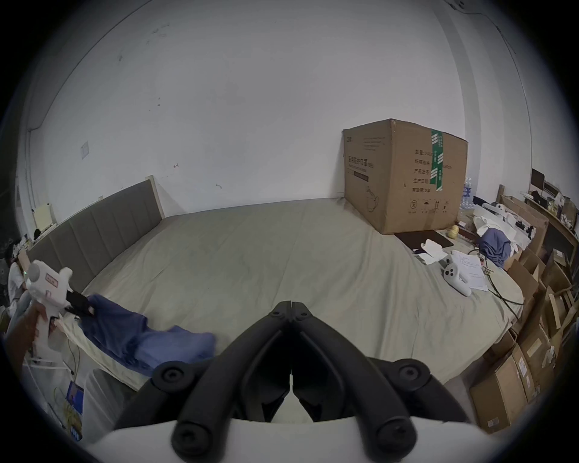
Q: Distance of the point at (x=222, y=159) from the lens? (Unit: mm) Format: JSON
A: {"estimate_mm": 1090}
Q: Quick one: depth of the point at (x=371, y=271)? (Unit: mm) Format: JSON
A: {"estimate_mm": 495}
Q: How far away from the viewer does the point at (x=314, y=275) sit? (Unit: mm) Format: JSON
A: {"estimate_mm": 510}
Q: How far are the point at (x=314, y=275) and the point at (x=161, y=181) from each other? (Unit: mm) Format: JSON
A: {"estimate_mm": 1390}
Q: distance camera the point at (x=191, y=157)
(Unit: mm) Format: JSON
A: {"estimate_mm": 1066}
Q: Does the point at (x=436, y=186) lie beyond 320 mm of the camera? Format: JSON
A: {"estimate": true}
Q: Calculate the distance from the point at (x=191, y=157) to the point at (x=371, y=271). (Unit: mm) Format: JSON
A: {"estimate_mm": 1320}
Q: Compute the depth of the point at (x=161, y=181) in camera coordinates. (Unit: mm) Format: JSON
A: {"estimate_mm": 1117}
